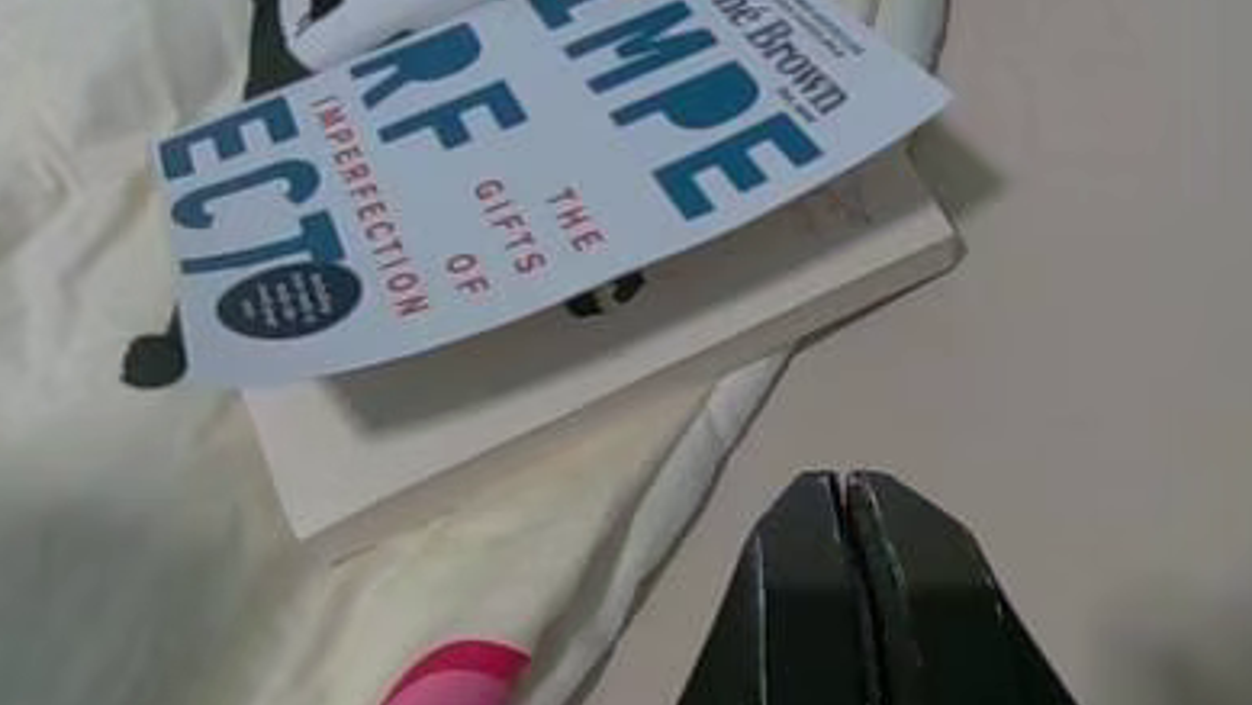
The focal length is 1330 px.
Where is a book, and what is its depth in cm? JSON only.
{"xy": [455, 181], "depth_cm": 36.0}
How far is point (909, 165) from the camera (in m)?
0.375
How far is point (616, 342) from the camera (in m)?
0.359
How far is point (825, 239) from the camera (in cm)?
36.9
